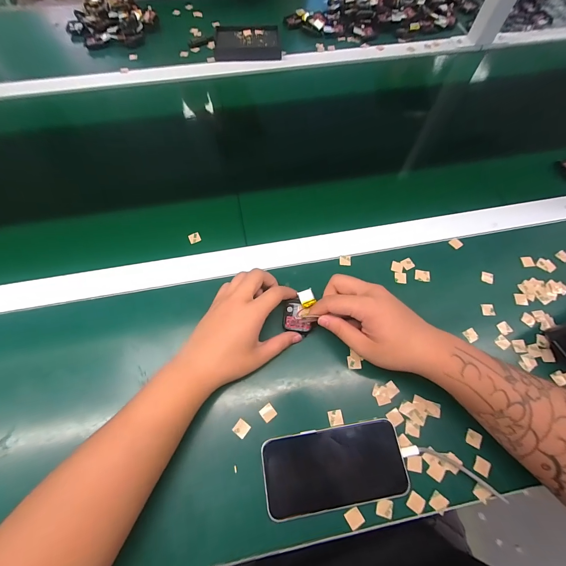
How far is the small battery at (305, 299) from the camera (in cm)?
35.4
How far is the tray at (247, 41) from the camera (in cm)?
59.8
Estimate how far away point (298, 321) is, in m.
0.347
